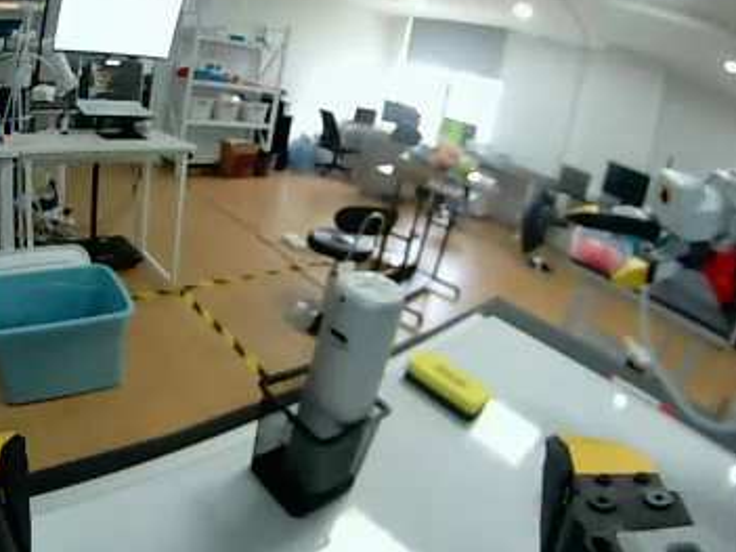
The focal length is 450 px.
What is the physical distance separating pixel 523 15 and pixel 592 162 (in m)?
1.765

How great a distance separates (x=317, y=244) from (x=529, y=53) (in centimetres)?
408.9

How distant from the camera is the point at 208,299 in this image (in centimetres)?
210.3

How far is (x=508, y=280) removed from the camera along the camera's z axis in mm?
3595

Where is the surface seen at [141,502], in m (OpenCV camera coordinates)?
(-0.168, 0.183, 0.283)

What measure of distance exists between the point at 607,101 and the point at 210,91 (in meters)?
4.392

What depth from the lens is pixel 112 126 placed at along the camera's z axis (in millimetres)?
1791

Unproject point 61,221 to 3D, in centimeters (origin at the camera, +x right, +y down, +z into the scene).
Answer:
(-187.9, -32.4, 226.7)

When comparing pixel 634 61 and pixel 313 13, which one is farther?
pixel 313 13

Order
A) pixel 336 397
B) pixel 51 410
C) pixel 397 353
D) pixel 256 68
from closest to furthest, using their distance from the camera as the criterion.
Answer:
pixel 336 397 < pixel 397 353 < pixel 51 410 < pixel 256 68

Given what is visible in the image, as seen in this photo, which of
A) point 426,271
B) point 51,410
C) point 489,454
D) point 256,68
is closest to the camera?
point 489,454

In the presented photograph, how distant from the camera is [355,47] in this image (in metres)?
5.421

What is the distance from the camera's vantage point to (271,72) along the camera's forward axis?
4.846m

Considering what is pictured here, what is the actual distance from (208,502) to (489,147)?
17.385ft

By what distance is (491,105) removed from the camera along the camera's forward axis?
4.905 meters

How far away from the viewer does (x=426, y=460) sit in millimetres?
426

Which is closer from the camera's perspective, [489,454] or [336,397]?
[336,397]

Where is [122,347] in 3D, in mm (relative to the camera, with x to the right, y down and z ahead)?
(-808, 251, 1311)

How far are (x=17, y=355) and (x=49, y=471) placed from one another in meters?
1.084

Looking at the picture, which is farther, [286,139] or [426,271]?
[286,139]

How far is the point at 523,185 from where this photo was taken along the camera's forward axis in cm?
508.2

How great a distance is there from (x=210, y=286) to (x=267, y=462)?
2.025m

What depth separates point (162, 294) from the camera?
6.592 ft
